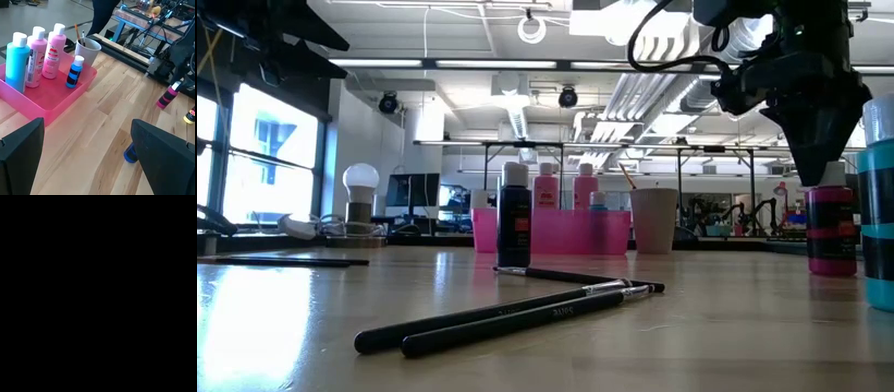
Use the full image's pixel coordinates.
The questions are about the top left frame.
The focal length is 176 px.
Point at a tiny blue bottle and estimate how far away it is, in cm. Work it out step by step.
Position in the image: (74, 71)
Edges: (69, 88), (80, 55)
Size in the image = √((80 - 69)² + (88 - 55)²) = 35 px
Real size ≈ 10.5 cm
Depth = focal length × real size / size in the image = 176 × 10.5 / 35 = 52.8 cm
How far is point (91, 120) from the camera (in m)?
0.466
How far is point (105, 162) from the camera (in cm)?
38.3
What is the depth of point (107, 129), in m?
0.460
